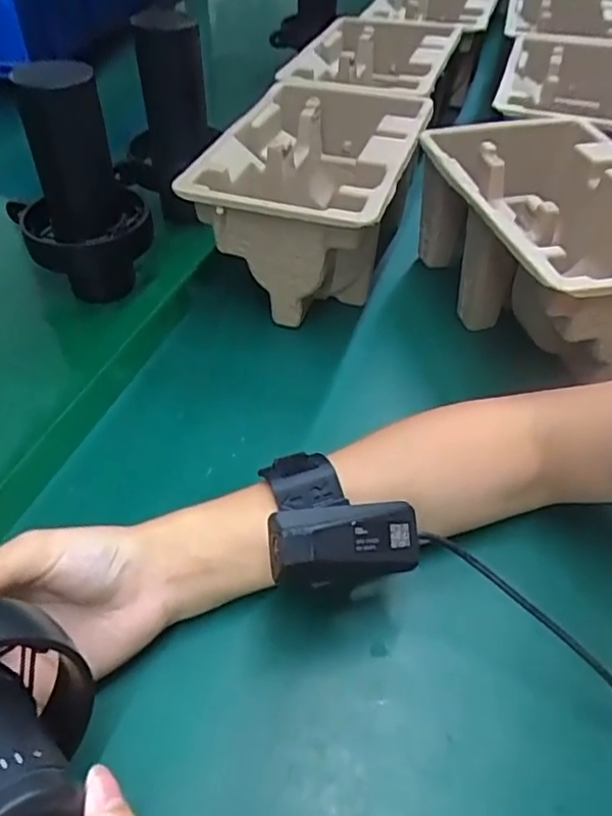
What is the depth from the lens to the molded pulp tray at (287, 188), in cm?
52.8
